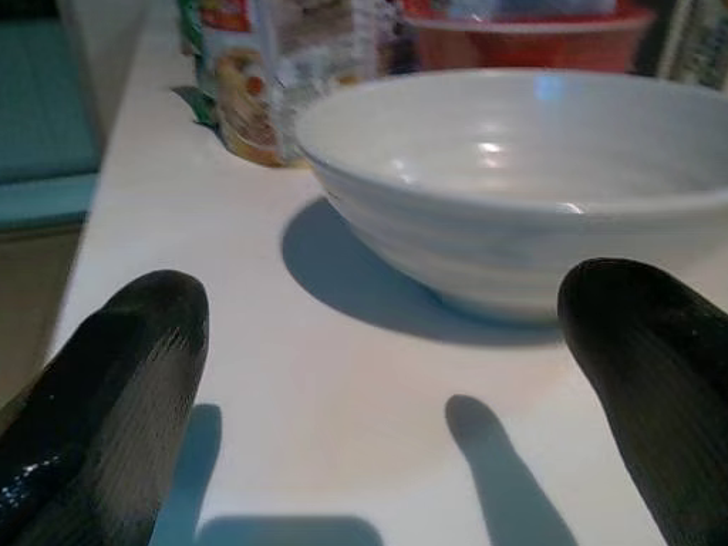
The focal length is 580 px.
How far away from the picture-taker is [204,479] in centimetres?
14.9

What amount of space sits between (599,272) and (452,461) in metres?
0.08

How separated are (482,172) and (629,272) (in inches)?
6.65

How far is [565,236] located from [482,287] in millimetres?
36

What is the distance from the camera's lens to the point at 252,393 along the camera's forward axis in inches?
6.98

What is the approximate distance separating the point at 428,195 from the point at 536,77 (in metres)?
0.16

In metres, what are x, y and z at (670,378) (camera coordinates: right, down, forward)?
(0.040, 0.014, 0.075)

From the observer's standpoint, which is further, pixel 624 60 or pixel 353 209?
pixel 624 60

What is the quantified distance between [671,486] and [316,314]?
0.487 feet

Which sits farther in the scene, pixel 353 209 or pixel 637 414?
pixel 353 209

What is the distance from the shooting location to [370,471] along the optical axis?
0.15 m

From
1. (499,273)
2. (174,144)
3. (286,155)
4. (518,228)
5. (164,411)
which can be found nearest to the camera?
(164,411)

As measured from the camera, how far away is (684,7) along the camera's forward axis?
38.2 centimetres

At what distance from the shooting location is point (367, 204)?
159 mm

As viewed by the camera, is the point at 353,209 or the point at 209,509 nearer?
the point at 209,509

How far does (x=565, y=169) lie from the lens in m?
0.25

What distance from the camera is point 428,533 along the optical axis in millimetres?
135

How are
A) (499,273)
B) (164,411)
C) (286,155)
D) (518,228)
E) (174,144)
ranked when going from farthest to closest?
1. (174,144)
2. (286,155)
3. (499,273)
4. (518,228)
5. (164,411)

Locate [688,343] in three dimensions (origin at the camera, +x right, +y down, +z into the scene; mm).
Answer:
(41, 9, 73)

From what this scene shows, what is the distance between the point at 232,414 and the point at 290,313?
53 millimetres

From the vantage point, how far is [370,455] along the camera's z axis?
155 millimetres

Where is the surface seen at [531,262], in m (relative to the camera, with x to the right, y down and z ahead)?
(0.042, -0.003, 0.146)

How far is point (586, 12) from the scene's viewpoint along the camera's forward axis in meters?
0.36
